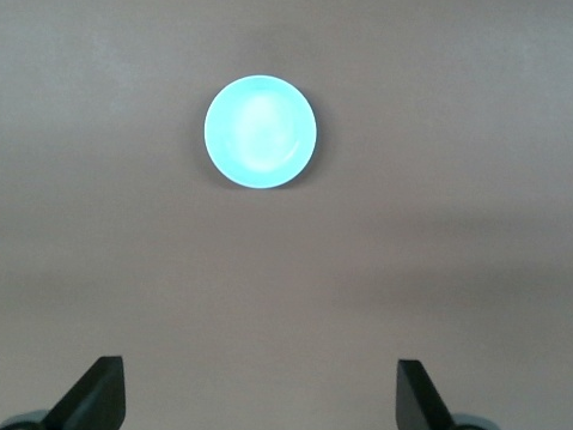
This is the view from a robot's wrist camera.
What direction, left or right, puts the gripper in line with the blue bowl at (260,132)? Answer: Left
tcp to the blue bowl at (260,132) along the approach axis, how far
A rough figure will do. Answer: ~38 cm
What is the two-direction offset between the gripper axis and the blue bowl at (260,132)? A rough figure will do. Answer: 3 cm left, 9 cm up
